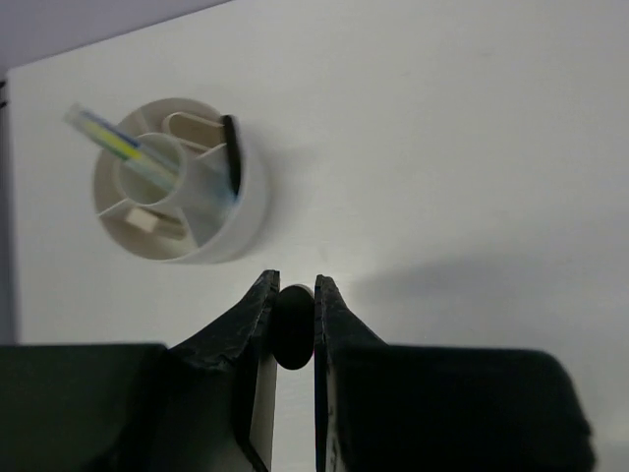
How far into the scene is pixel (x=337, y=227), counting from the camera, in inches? about 15.7 in
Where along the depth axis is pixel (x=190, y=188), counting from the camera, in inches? about 12.6 in
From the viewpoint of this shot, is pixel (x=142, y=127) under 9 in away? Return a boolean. false
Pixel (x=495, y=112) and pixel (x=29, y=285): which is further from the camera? pixel (x=29, y=285)
